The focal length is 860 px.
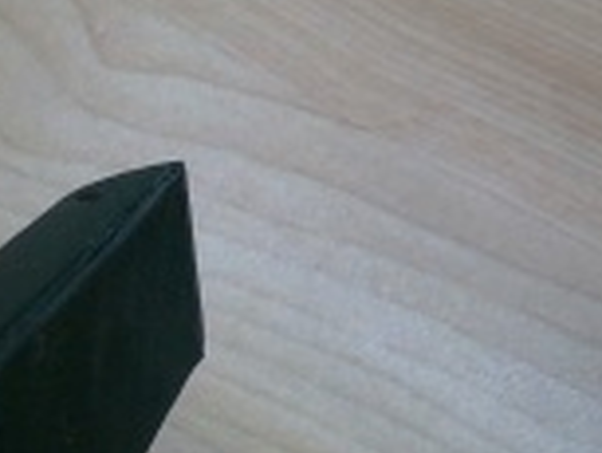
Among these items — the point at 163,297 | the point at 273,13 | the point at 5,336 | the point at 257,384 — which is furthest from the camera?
the point at 273,13

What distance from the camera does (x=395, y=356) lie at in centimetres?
15.0

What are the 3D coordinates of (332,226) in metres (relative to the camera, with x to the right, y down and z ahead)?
(0.006, 0.000, 0.163)

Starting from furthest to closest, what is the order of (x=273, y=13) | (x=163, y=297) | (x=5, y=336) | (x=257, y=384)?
(x=273, y=13), (x=257, y=384), (x=163, y=297), (x=5, y=336)

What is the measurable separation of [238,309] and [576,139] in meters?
0.07

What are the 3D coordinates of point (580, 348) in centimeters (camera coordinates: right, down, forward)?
(4.8, 2.1, 14.3)

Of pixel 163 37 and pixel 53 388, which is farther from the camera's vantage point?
pixel 163 37

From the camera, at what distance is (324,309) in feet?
0.52

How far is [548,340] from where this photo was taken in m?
0.14

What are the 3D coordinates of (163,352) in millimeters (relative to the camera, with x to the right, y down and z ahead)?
(-13, 12, 93)

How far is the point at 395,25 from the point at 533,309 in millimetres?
69

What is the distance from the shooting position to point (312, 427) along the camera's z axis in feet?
0.49

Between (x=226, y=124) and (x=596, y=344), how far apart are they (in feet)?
0.28

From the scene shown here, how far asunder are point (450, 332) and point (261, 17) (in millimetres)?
81

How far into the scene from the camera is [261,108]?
6.99 inches

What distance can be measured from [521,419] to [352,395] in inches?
1.13

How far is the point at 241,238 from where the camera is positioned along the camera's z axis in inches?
6.54

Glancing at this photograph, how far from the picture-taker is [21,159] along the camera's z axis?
0.18 metres

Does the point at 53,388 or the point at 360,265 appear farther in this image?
the point at 360,265

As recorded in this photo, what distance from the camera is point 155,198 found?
0.09 metres

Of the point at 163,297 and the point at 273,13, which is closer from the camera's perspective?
the point at 163,297

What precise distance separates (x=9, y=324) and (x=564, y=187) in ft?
0.36

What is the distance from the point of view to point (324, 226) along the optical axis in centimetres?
16.3
